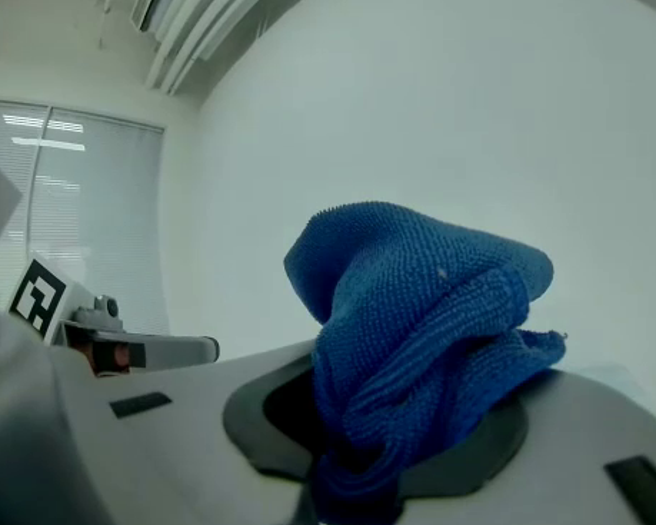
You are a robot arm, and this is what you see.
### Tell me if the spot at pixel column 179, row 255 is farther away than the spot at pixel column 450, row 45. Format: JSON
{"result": true}

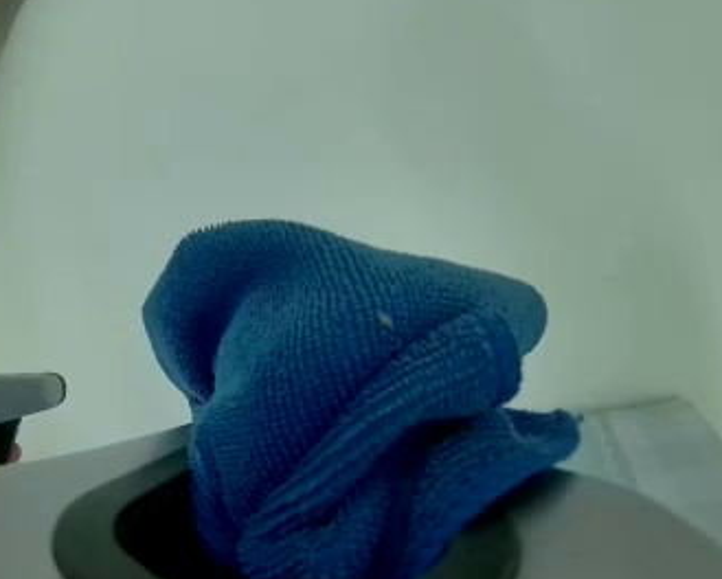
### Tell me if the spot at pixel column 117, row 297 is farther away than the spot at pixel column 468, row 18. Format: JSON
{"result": true}

